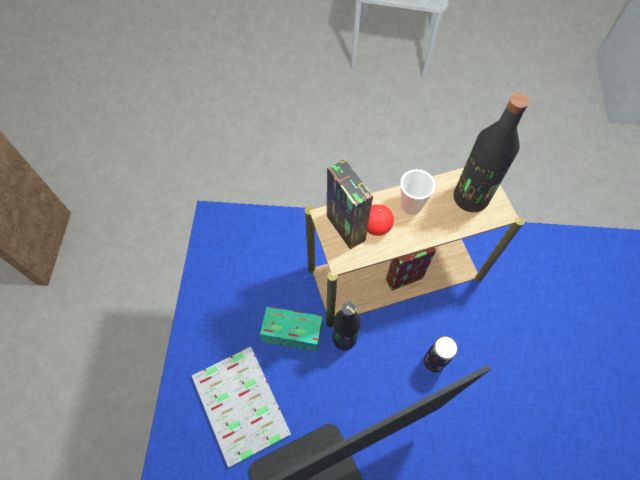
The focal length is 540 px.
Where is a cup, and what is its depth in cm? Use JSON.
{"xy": [416, 188], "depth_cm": 109.4}
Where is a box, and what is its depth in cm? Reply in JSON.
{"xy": [409, 268], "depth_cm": 125.1}
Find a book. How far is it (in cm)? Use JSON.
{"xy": [240, 406], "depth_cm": 122.7}
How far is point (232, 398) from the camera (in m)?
1.23
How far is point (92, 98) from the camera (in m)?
2.79
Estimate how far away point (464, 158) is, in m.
2.62
